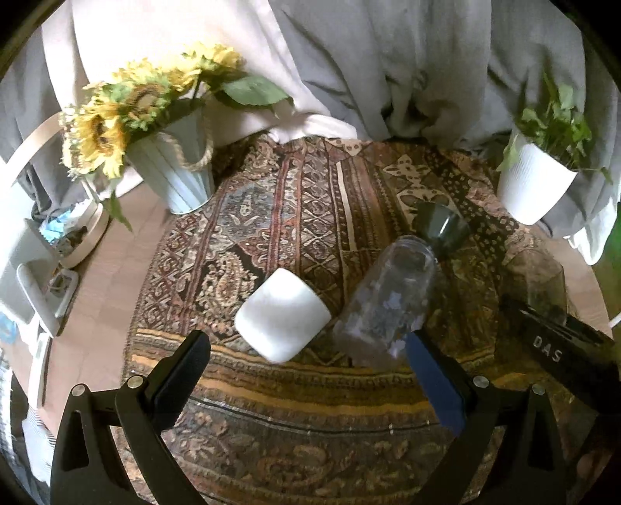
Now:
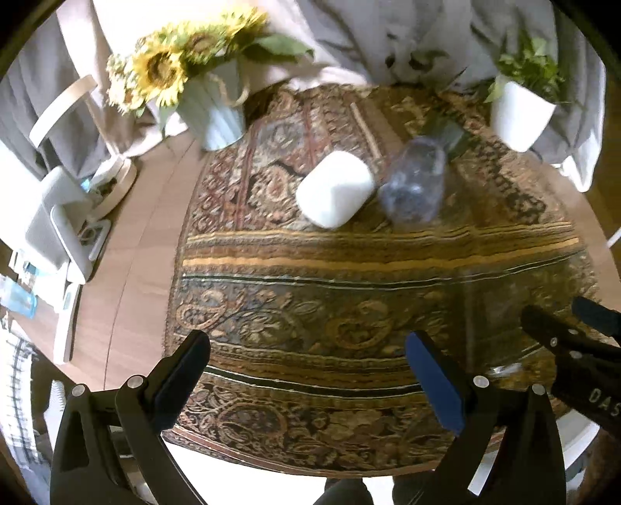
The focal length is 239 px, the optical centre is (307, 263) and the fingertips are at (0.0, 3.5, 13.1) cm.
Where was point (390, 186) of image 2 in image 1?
[346, 328]
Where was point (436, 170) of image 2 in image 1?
[420, 290]
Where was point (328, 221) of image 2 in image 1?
[270, 355]
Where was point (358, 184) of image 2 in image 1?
[308, 318]
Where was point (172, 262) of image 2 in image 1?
[122, 352]
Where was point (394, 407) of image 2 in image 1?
out of view
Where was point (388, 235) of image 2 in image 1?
[342, 371]
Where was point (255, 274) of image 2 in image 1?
[194, 393]
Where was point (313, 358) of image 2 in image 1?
[244, 485]
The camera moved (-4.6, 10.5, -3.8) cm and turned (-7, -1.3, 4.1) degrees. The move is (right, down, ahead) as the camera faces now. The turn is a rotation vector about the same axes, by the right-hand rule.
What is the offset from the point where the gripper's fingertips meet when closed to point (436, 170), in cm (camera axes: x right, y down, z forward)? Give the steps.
In image 1: (420, 290)
Lens distortion: too large to triangulate
Estimated depth ≈ 23.1 cm
Right of the camera ≈ 14.7 cm
Down from the camera ≈ -10.8 cm
Offset = (right, down, depth) - fingertips = (14.7, -10.8, 23.1) - (0.0, 3.5, 13.1) = (14.7, -14.3, 10.0) cm
Is that point where the fingertips would close? no
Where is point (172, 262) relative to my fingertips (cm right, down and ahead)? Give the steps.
In image 1: (122, 352)
Lens distortion: too large to triangulate
Estimated depth ≈ 28.5 cm
Right of the camera ≈ -18.3 cm
Down from the camera ≈ -0.2 cm
Offset = (right, down, depth) - fingertips = (-18.3, -0.2, 28.5) - (0.0, 3.5, 13.1) = (-18.3, -3.7, 15.4) cm
Is that point where the fingertips would close? no
